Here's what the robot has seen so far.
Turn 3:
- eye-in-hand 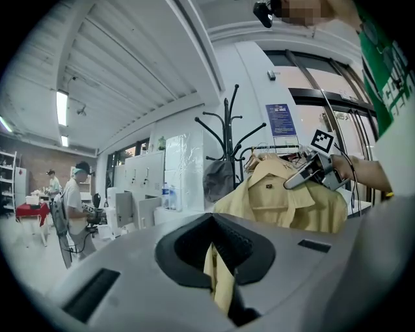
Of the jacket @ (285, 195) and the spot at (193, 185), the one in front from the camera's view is the jacket @ (285, 195).
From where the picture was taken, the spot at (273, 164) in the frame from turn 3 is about 10.9 inches away.
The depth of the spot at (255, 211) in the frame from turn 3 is 11.2 inches.
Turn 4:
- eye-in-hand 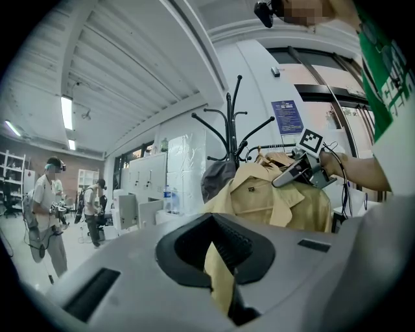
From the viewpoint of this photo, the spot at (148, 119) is 74.0 inches away.
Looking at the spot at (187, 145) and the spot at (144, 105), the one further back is the spot at (144, 105).
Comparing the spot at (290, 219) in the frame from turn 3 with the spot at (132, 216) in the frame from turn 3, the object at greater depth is the spot at (132, 216) in the frame from turn 3.
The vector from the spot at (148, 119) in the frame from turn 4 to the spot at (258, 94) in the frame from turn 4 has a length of 86.3 inches.
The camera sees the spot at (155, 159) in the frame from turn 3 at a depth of 38.6 inches.
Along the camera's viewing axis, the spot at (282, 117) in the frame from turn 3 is 37.3 inches out.
